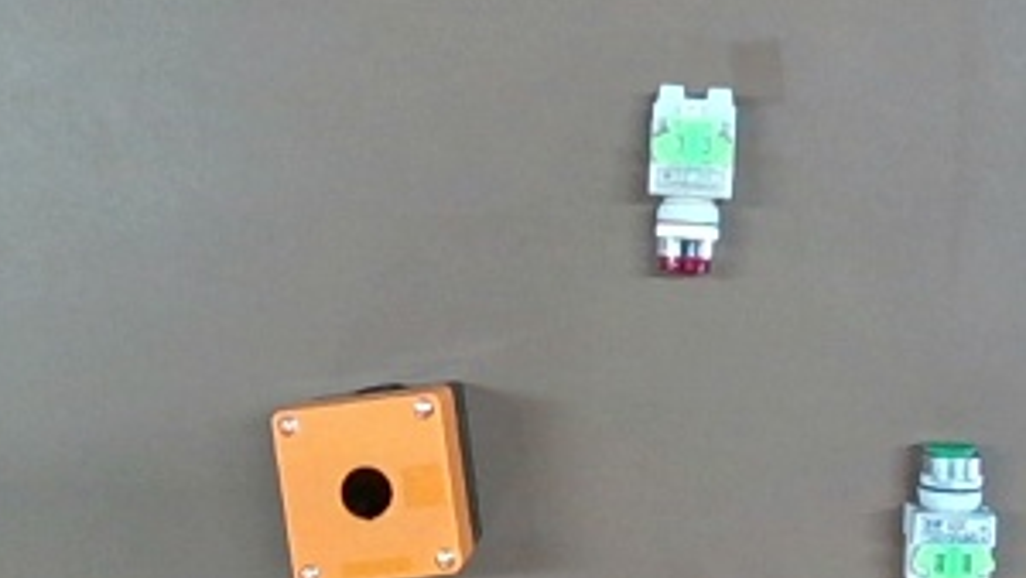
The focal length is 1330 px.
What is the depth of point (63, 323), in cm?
61.2
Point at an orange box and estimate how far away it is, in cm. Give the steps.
Position in the image: (371, 463)
Edges: (281, 498), (471, 475)
Size in pixels = √((471 - 281)² + (498 - 475)²) = 191 px
True size ≈ 8.0 cm
Depth = focal length · true size / size in pixels = 1330 · 8.0 / 191 = 55.7 cm
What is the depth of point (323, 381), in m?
0.61
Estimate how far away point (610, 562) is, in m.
0.62
